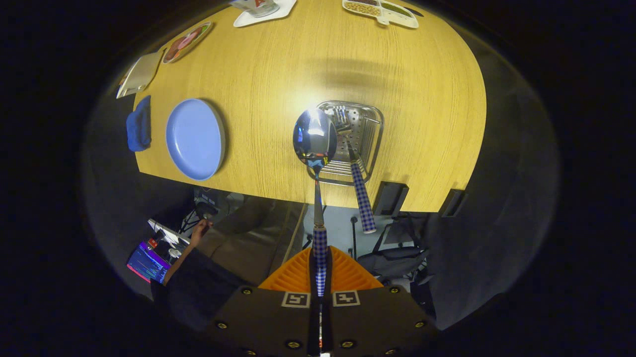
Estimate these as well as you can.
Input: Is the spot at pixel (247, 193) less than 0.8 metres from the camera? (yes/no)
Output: Yes
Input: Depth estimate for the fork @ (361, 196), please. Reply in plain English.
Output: That's 0.174 metres.
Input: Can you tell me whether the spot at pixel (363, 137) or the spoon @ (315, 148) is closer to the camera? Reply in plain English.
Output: The spoon @ (315, 148), I think.
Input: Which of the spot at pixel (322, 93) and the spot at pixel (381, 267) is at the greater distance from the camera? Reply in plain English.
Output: The spot at pixel (381, 267), by depth.
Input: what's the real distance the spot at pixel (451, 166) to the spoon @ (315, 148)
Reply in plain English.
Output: They're about 0.282 metres apart.
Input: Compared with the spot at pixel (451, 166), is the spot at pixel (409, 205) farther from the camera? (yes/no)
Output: Yes
